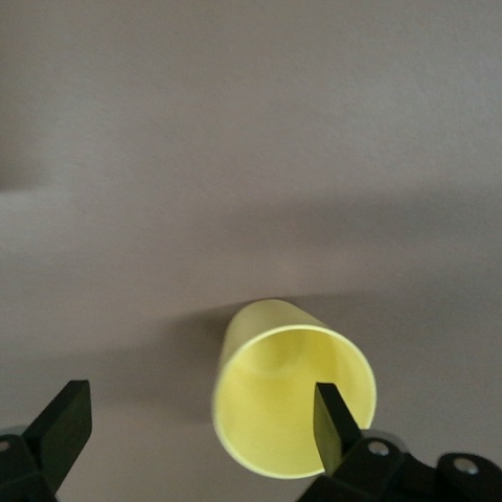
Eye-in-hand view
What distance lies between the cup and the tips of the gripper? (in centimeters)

10.5 centimetres

